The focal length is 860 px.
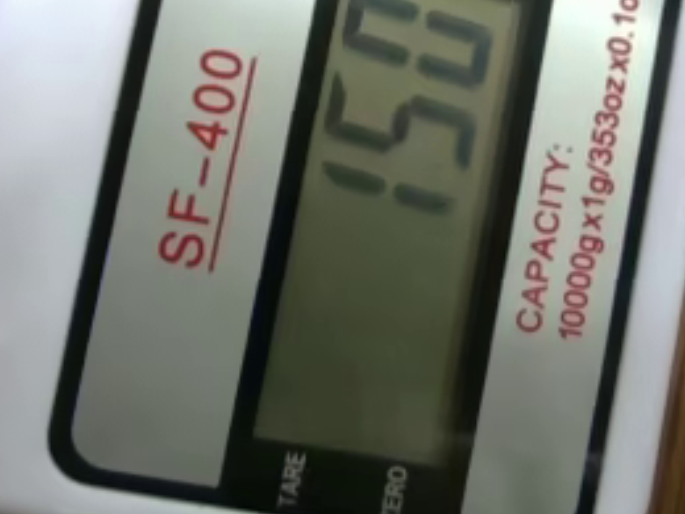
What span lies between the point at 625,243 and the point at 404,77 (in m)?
0.029

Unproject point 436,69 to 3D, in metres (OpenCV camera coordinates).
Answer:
(0.010, -0.020, 0.089)

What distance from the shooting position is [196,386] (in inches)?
3.43

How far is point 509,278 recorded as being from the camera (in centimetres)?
8.8

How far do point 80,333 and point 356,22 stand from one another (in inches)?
1.65

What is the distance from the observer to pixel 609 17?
0.294ft

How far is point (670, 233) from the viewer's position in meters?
0.089

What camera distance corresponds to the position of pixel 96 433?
87mm

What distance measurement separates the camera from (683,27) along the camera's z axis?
0.089 meters

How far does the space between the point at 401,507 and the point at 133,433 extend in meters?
0.028

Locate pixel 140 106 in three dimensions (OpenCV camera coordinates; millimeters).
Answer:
(-20, -15, 88)

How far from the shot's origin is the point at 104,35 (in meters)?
0.088

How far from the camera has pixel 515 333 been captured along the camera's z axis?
88 millimetres

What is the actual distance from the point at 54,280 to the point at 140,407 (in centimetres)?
1.5

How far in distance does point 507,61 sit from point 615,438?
41 mm

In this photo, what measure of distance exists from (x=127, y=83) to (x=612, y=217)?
0.052 metres

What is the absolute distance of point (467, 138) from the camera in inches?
3.50

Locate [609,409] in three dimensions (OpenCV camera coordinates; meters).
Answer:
(0.028, 0.016, 0.088)
